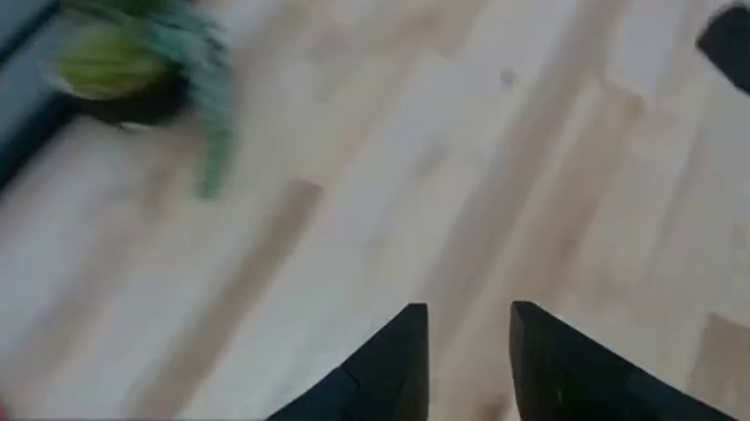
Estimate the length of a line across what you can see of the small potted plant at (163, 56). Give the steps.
True size ≈ 10.8 cm
Endpoints: (95, 117), (207, 18)
Size in pixels = √((207 - 95)² + (117 - 18)²) = 149 px
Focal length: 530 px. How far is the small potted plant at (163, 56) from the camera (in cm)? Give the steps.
Depth = focal length × true size / size in pixels = 530 × 10.8 / 149 = 38.4 cm
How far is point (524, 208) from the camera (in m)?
0.366
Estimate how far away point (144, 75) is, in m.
0.359
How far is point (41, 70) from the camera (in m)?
0.445
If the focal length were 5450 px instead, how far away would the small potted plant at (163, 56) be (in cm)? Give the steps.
Depth = focal length × true size / size in pixels = 5450 × 10.8 / 149 = 395.0 cm
